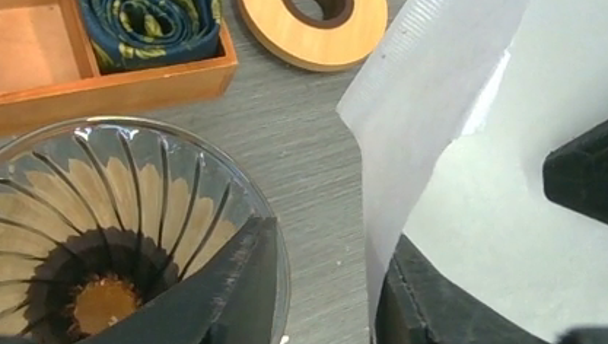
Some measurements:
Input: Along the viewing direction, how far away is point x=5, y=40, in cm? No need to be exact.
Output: around 41 centimetres
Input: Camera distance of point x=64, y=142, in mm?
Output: around 210 millimetres
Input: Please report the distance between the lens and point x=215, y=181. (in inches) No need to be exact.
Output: around 9 inches
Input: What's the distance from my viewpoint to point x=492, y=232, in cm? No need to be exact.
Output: around 16 centimetres
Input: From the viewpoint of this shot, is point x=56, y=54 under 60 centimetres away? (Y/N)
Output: Y
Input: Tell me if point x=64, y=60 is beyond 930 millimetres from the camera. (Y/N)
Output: N
